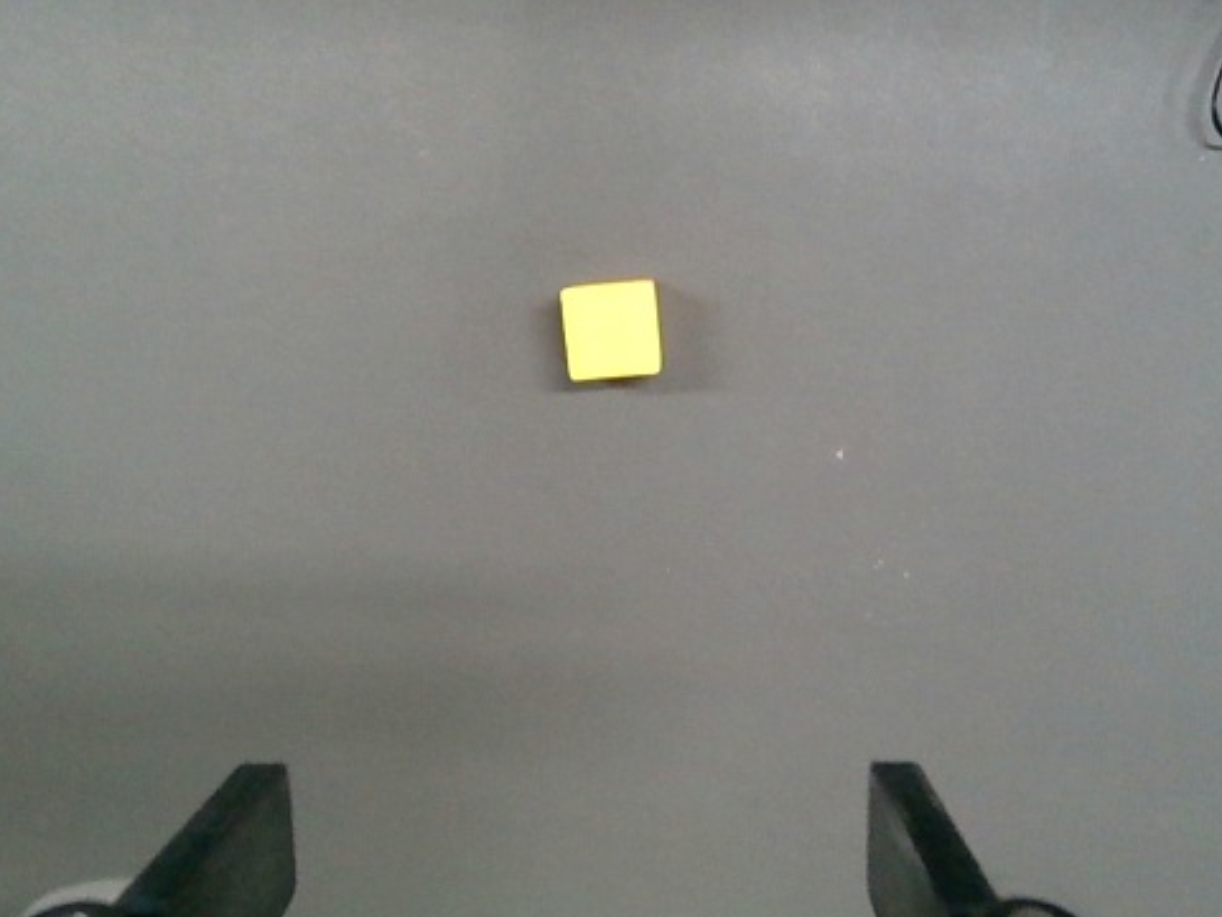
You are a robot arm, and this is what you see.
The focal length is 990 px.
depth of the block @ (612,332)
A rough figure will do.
0.53 m

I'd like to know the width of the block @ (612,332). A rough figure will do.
0.05 m

